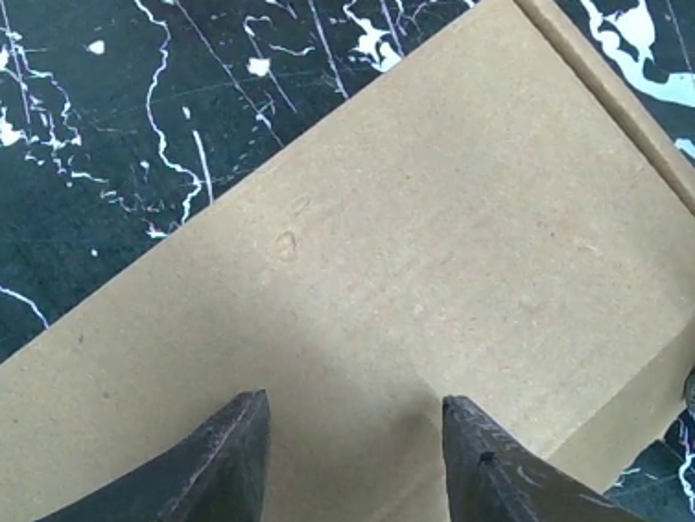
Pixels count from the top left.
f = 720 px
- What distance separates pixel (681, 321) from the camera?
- Estimated at 6.5 in.
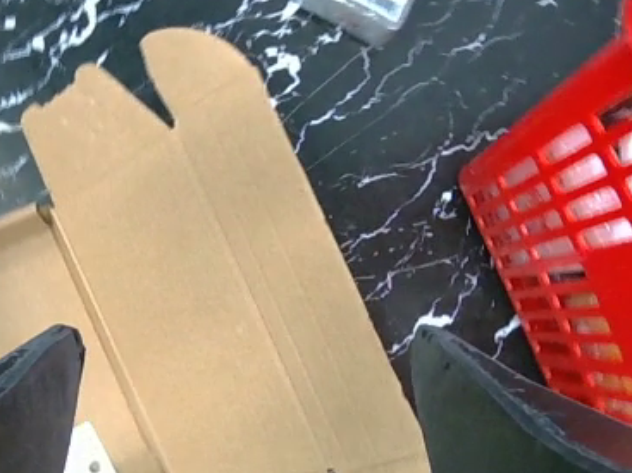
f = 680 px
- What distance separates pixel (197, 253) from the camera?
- Estimated at 12.2 in.
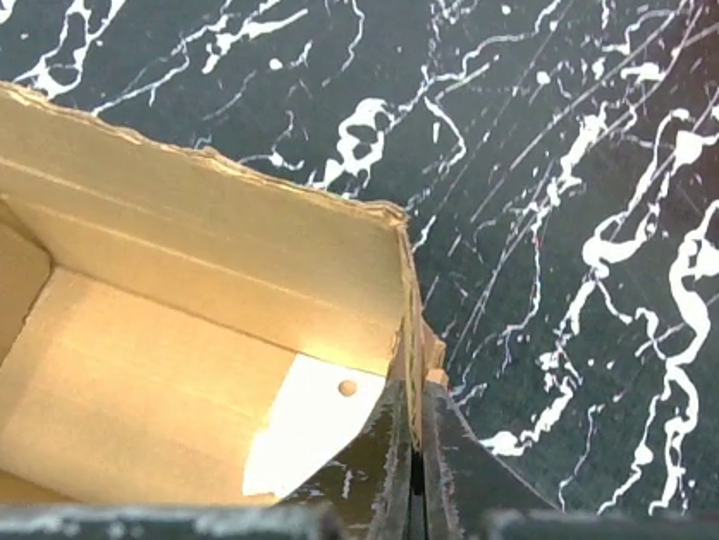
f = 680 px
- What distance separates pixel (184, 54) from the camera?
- Estimated at 14.2 in.
